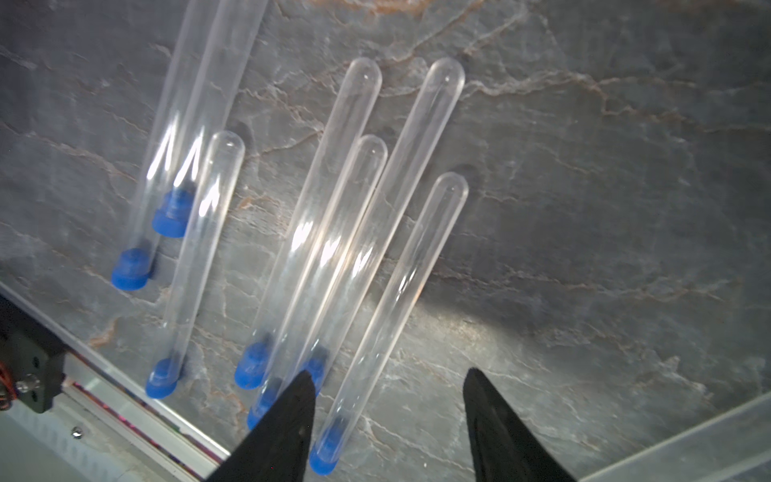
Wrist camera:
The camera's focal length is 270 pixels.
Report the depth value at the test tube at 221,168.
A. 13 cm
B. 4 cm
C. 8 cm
A
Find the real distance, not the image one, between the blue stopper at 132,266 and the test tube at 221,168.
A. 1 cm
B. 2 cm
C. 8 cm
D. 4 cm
C
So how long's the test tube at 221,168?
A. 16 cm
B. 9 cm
A
